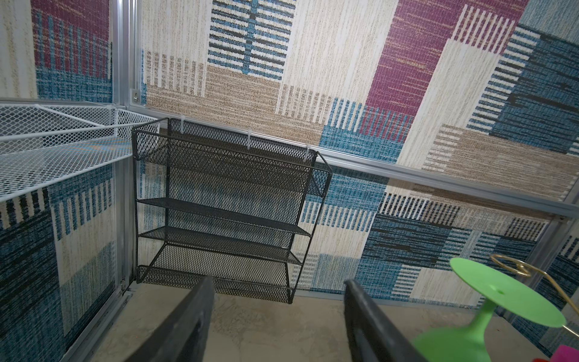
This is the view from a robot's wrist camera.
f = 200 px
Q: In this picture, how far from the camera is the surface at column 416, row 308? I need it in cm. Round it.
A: 63 cm
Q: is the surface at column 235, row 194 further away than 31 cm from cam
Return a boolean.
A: true
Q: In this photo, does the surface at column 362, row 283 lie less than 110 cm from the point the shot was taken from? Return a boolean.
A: true
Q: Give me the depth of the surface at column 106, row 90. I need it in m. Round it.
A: 0.39 m
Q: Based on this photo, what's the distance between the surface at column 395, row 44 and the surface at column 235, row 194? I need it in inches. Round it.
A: 19 in
